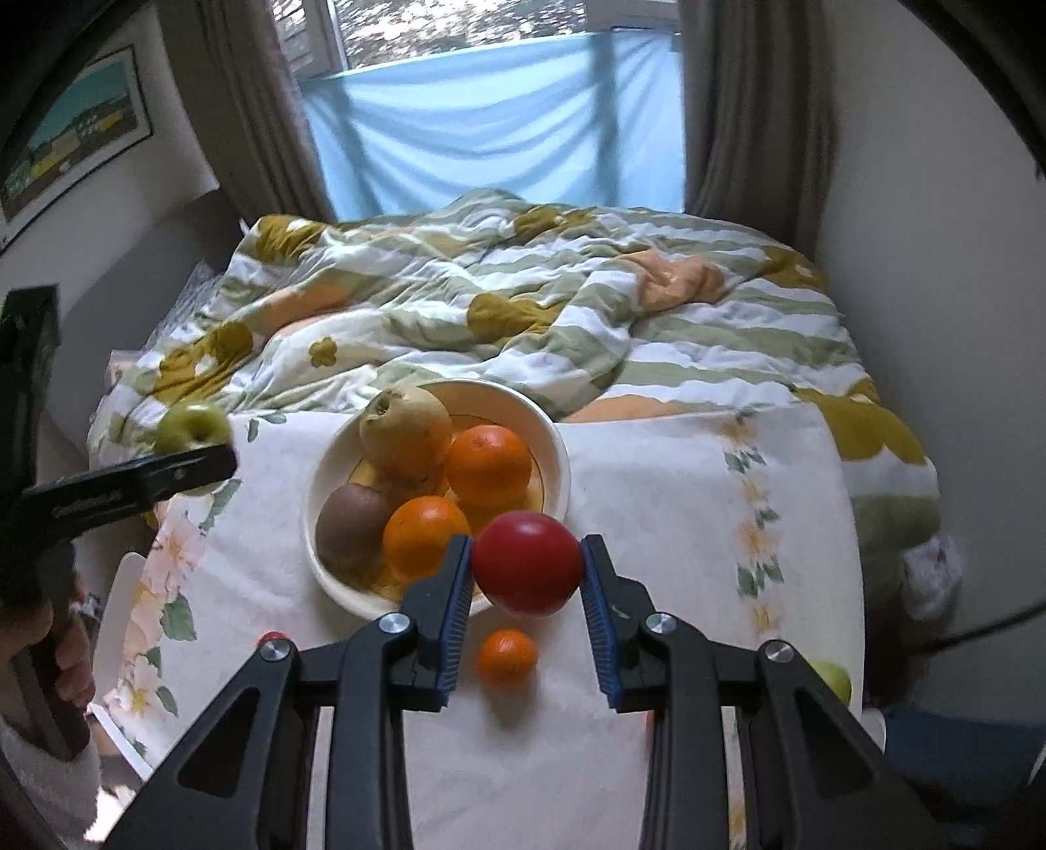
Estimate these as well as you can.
If the red tomato near (x=527, y=564) slid into the brown kiwi, which way would the brown kiwi get knocked from the camera's view, left or right?
left
If x runs from the photo's left edge rightward, is the red tomato near (x=527, y=564)'s x minus the brown kiwi's x positive?
yes
Which fits the blank to make this true, closer to or farther from: 'the red tomato near (x=527, y=564) is ___ the camera than the yellowish apple'?
closer to
Scanning the photo from top to bottom, which of the yellowish apple or the red tomato near (x=527, y=564) would you reach last?
the red tomato
Moving your eyes upward from the bottom of the picture, which do you hit first: the red tomato near (x=527, y=564) or the yellowish apple?
the red tomato
